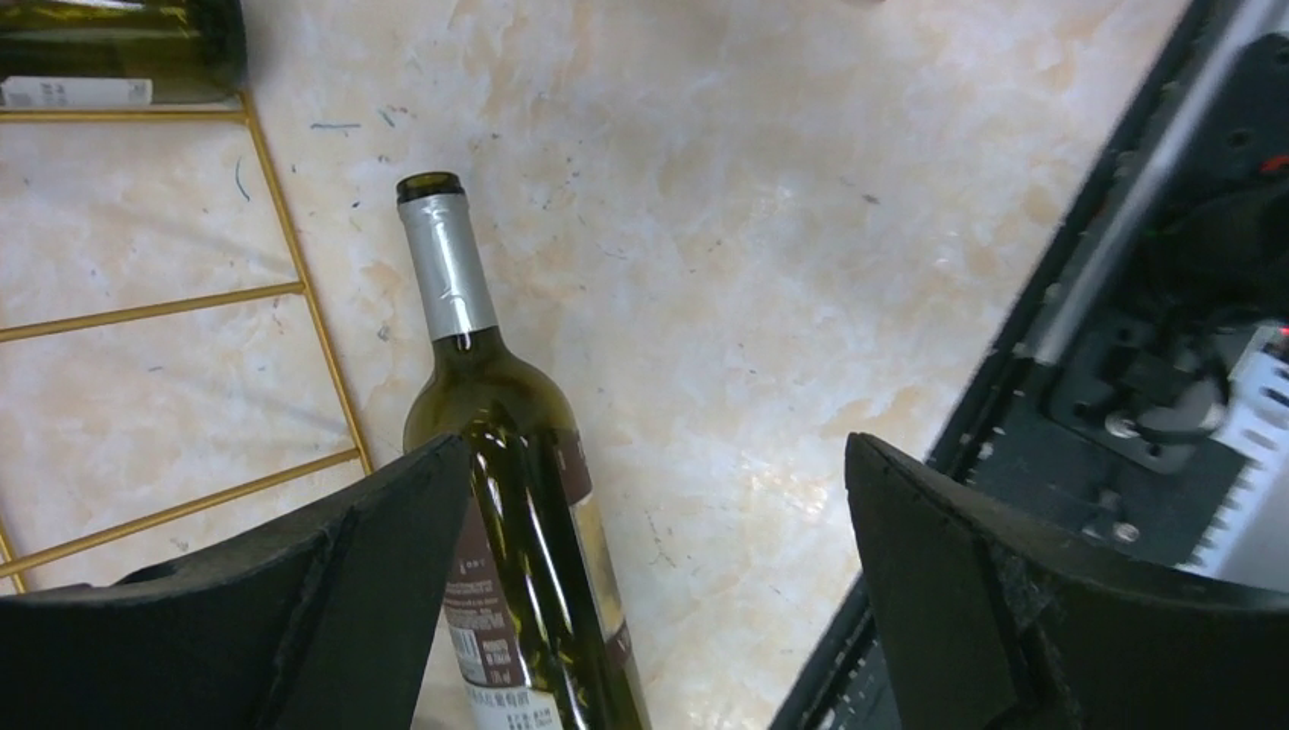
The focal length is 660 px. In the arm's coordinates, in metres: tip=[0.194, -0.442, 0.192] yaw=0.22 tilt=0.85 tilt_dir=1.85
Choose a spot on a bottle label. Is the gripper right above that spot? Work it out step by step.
Bottle label: at (34, 92)
Going straight down, the gripper lands at: (677, 398)
Error right in the image ≈ -0.241 m
Error up in the image ≈ 0.120 m
Image right, in the arm's axes = (cos(yaw), sin(yaw)) = (cos(0.22), sin(0.22)) = (0.976, 0.218)
Image up, in the arm's axes = (-sin(yaw), cos(yaw)) = (-0.218, 0.976)
Move = error right * image right + error up * image up = -0.241 * (0.976, 0.218) + 0.120 * (-0.218, 0.976) = (-0.261, 0.065) m
New position = tip + move = (0.194, -0.442) + (-0.261, 0.065) = (-0.067, -0.377) m
Length of the move = sqrt((-0.261)^2 + 0.065^2) = 0.269 m
Lined up (within 0.02 m)? 0.269 >= 0.02, so no
